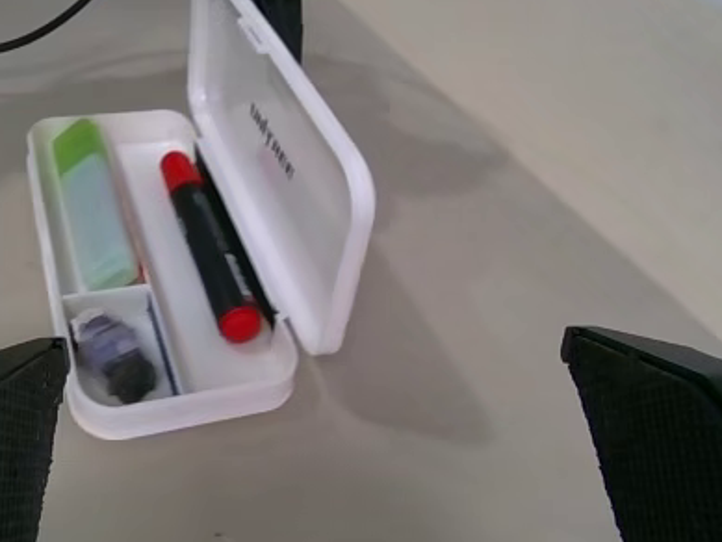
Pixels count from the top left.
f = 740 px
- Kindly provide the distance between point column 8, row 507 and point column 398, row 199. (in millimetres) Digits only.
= 346
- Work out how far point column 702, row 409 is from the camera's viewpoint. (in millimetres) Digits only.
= 77
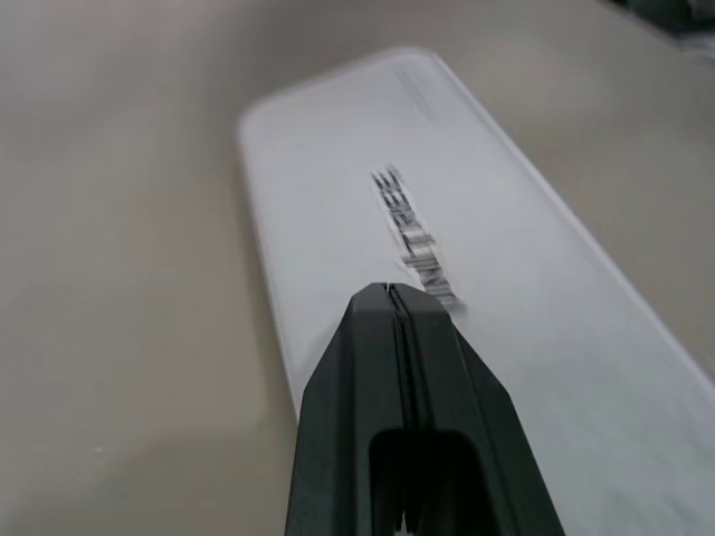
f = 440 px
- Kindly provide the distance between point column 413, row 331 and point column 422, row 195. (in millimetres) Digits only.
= 59
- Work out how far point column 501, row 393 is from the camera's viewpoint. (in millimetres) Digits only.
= 65
